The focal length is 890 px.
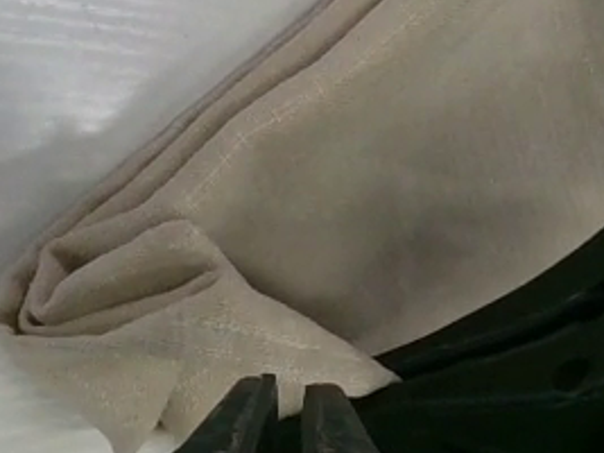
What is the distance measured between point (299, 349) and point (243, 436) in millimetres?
79

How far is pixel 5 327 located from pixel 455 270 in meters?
0.135

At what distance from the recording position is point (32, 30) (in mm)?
176

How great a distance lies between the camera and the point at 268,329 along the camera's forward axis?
7.77 inches

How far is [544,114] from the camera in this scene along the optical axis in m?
0.265

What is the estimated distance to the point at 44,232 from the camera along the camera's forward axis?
7.54 inches

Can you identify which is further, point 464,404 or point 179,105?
point 179,105

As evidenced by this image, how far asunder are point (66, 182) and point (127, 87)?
0.079ft

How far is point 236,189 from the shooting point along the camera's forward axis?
0.207 metres

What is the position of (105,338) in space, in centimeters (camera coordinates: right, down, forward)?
(-4.2, 2.4, 18.8)

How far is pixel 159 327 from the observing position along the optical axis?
0.189m

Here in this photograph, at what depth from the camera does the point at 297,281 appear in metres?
0.233

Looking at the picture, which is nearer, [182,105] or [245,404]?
[245,404]

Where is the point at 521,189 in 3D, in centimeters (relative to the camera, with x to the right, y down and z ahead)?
(6.7, -1.1, 26.9)

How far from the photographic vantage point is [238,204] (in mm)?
210

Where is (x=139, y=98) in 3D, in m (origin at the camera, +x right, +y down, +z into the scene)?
(-0.035, -0.027, 0.194)

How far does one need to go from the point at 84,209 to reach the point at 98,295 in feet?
0.061

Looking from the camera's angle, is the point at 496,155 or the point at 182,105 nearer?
the point at 182,105

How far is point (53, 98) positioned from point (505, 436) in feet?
0.377

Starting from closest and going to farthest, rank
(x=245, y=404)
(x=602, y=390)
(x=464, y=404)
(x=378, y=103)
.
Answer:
(x=245, y=404)
(x=602, y=390)
(x=464, y=404)
(x=378, y=103)

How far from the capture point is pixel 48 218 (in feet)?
0.630

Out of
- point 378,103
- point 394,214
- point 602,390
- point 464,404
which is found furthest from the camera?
point 394,214

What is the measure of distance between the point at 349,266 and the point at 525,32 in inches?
3.19
